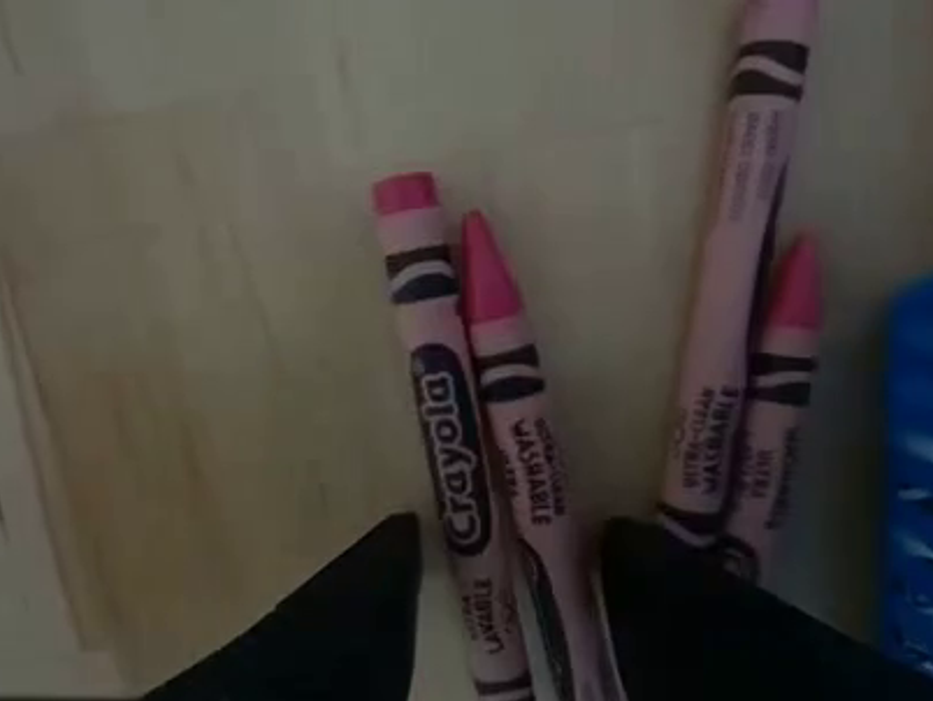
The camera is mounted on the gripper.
Up-down offset from the TCP line to the pink crayon near (502, 344), per the wrist camera? Answer in cm. A rough figure will do. -> 3 up
Next target the pinkish-red crayon near (404, 196): what gripper-frame move gets the fingertips there? Answer in cm. A rough figure will do. -> 2 left, 5 up, 0 forward
From this vantage point, how far off is the pink crayon near (502, 344)? Answer in cm. A rough figure will do. -> 10
